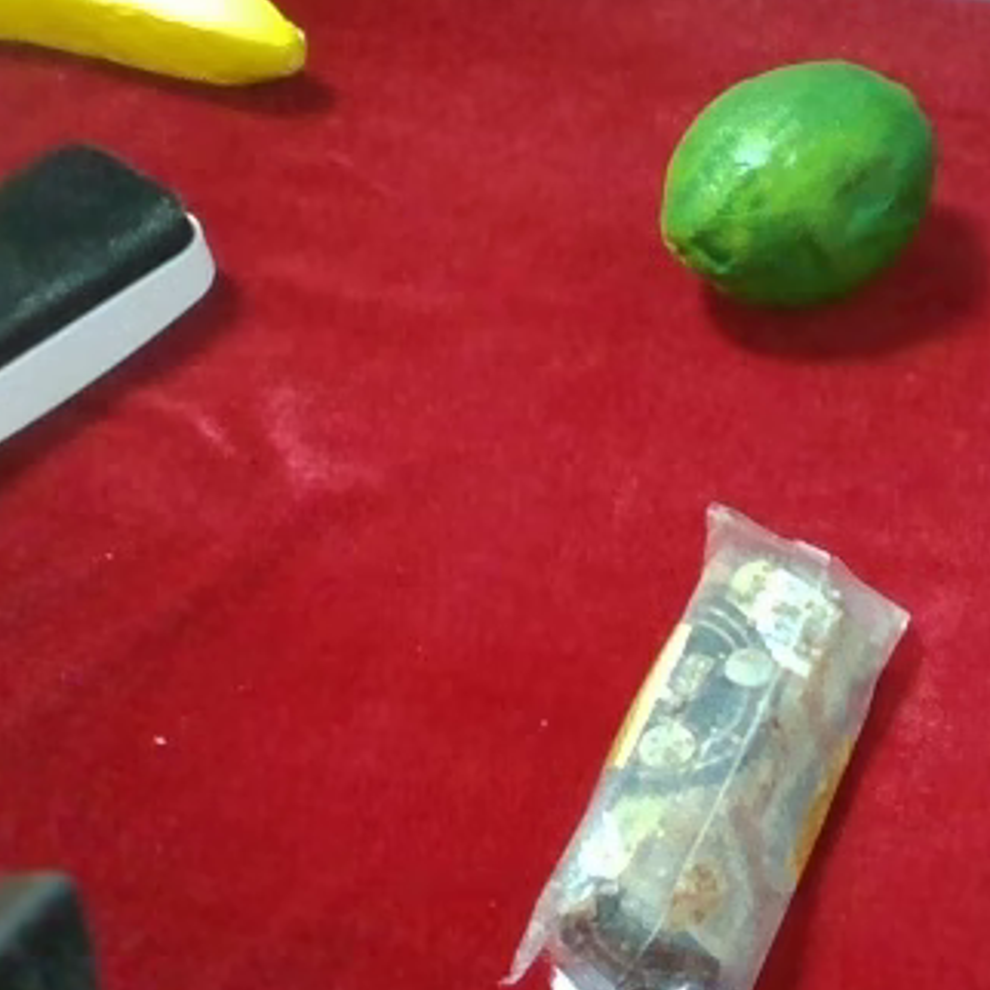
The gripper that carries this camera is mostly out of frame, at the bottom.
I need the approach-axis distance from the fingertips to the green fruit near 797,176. I'd say 40.8 cm.
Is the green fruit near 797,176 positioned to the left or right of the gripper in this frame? Looks like right.
